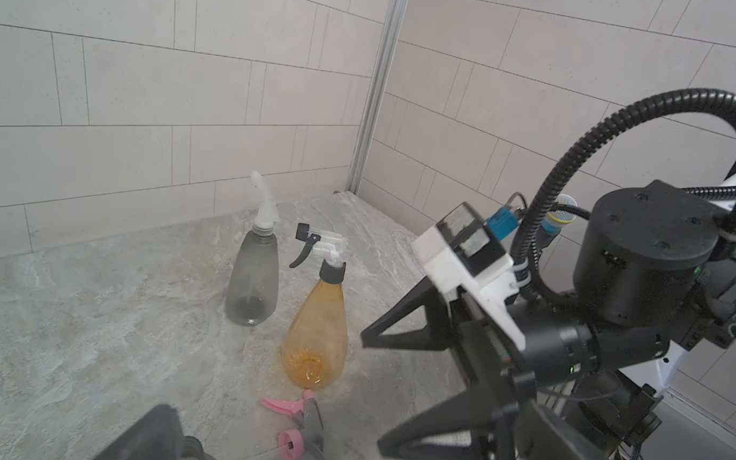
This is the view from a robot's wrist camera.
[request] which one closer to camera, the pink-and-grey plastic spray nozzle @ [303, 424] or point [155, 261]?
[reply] the pink-and-grey plastic spray nozzle @ [303, 424]
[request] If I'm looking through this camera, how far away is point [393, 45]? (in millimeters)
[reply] 935 mm
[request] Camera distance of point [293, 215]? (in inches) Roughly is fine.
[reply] 34 in
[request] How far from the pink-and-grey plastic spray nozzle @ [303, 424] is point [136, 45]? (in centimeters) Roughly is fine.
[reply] 60 cm
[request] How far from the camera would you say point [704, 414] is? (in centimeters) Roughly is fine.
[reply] 70 cm
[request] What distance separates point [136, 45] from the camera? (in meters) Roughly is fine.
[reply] 0.56 m
